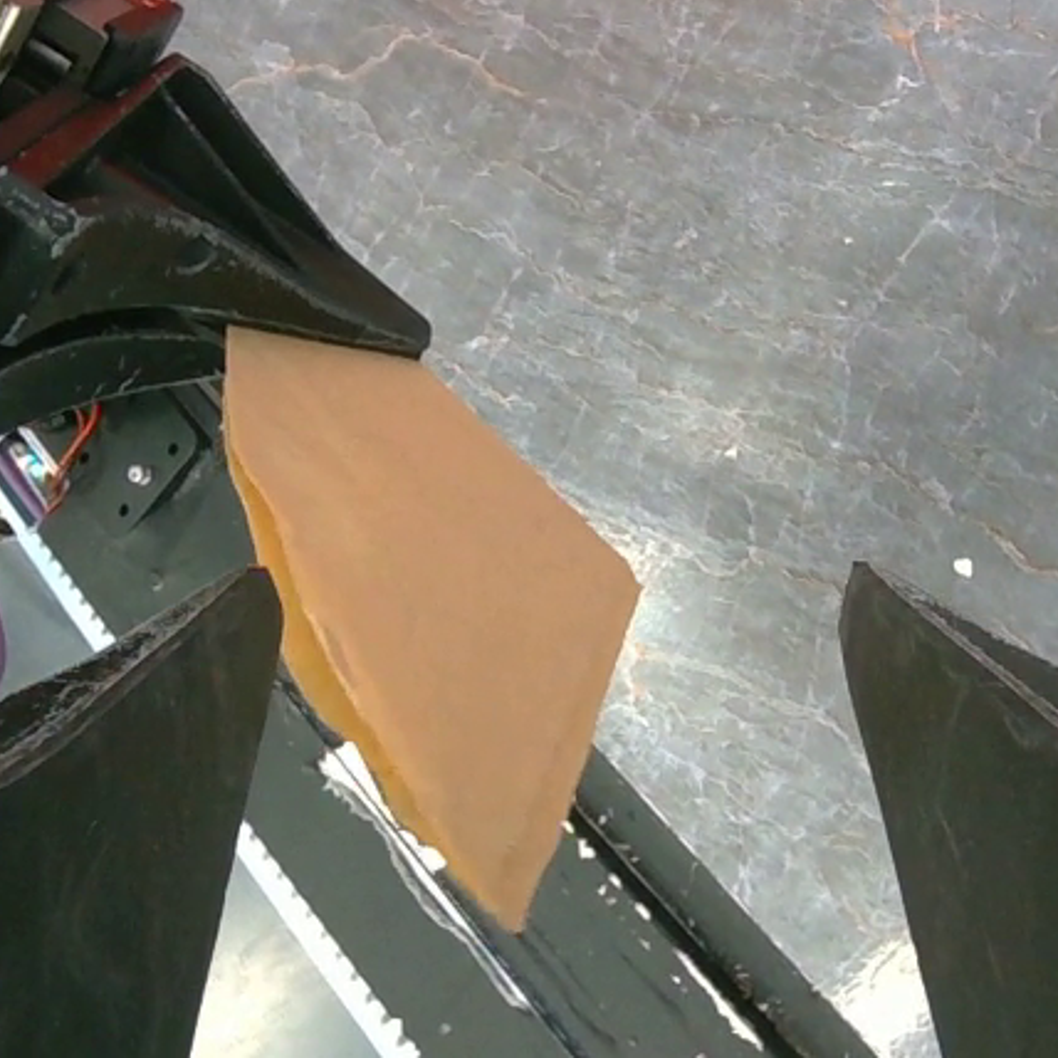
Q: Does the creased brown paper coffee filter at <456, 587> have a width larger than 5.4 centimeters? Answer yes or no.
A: yes
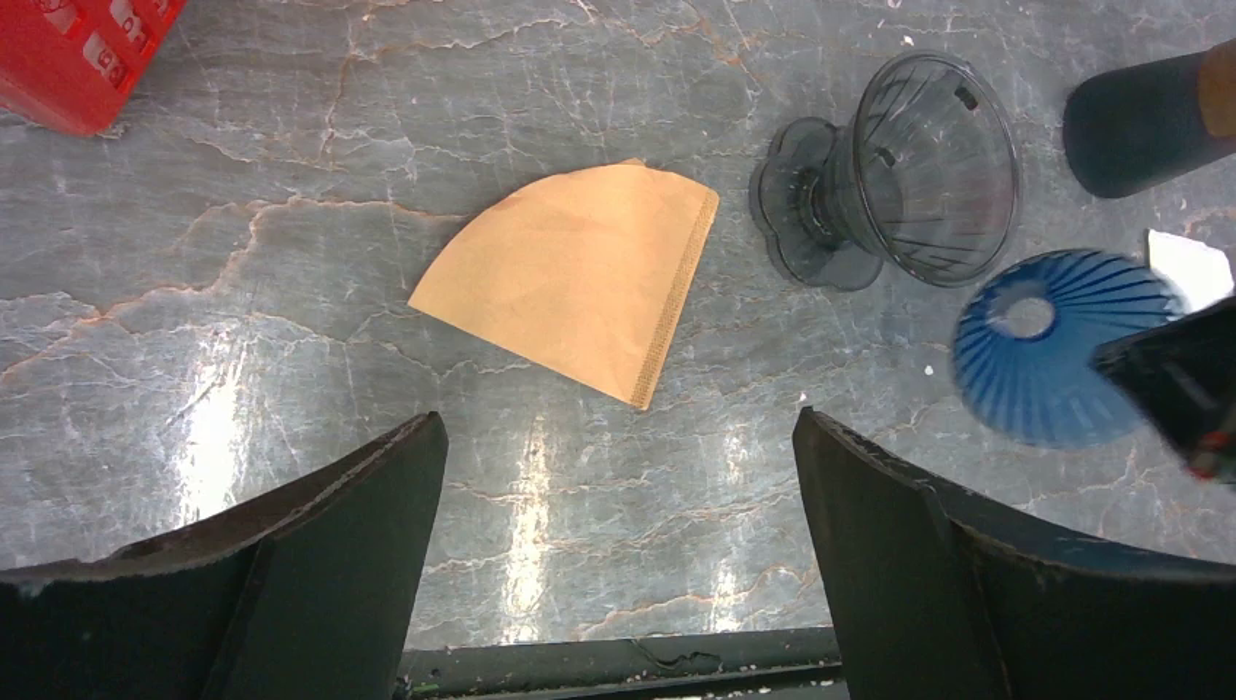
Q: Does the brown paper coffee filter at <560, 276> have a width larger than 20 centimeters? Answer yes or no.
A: no
